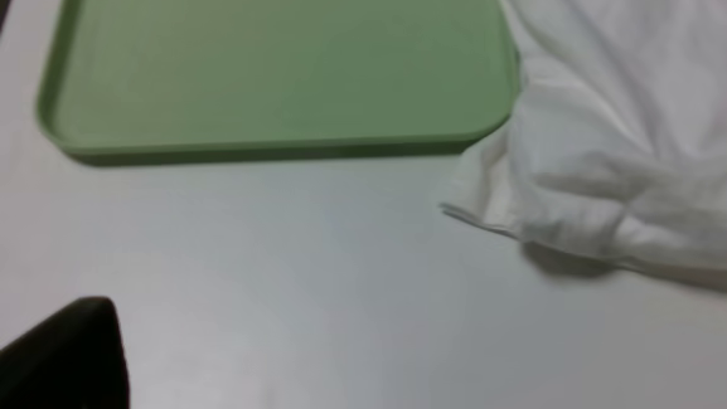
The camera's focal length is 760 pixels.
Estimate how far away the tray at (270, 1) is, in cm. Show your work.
True size ≈ 25.2 cm
Edge pixels: (63, 6), (497, 6)
Apparent size = 497 − 63 = 434 px
Depth = focal length × true size / apparent size = 760 × 25.2 / 434 = 44.1 cm
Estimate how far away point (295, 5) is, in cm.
44.9
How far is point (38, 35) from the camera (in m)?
0.446
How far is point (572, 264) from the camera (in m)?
0.359
